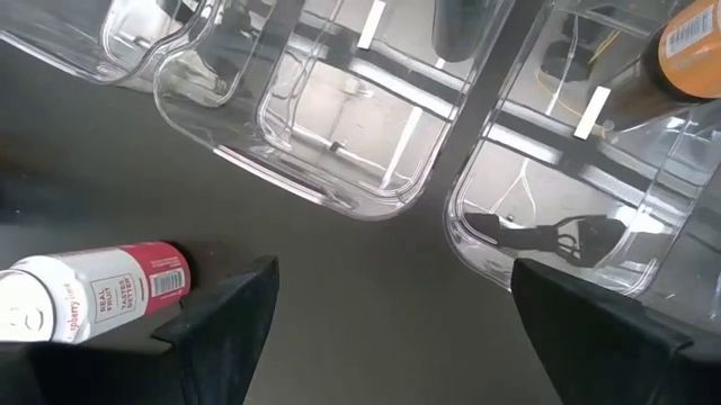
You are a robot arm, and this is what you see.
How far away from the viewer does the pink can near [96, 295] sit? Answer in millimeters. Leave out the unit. 223
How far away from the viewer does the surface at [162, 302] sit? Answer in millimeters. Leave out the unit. 281
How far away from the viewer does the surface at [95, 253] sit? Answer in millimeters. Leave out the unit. 248
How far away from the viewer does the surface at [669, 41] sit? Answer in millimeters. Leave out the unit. 236
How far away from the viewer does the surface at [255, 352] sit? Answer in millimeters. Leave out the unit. 90
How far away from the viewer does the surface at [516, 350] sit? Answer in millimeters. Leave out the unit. 279
